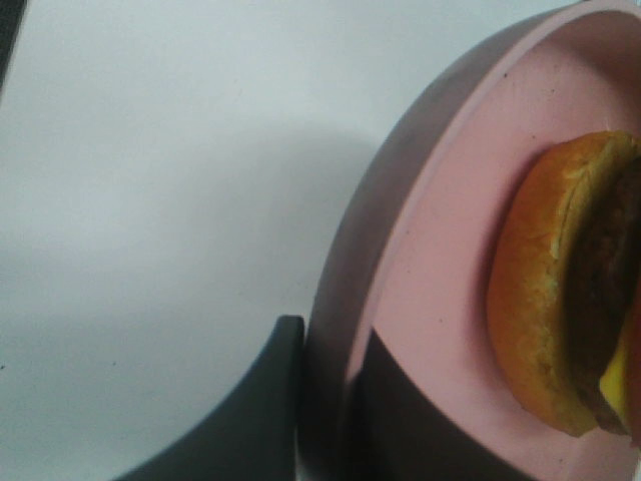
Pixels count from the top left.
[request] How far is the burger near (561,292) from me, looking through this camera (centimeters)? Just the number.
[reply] 13.2
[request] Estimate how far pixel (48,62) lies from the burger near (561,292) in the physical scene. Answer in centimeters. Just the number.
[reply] 19.5
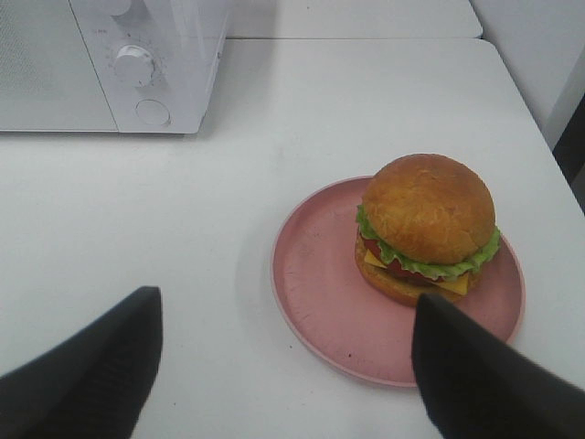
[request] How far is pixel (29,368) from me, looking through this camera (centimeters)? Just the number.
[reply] 7.4
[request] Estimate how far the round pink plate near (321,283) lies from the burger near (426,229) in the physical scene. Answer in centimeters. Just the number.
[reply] 10.9
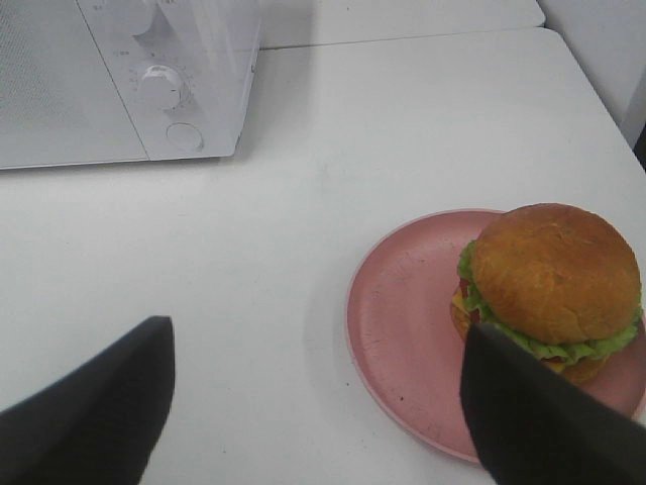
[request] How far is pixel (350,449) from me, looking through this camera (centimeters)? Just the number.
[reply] 33.4
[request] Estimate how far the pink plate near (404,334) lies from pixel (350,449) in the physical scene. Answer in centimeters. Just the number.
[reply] 9.0
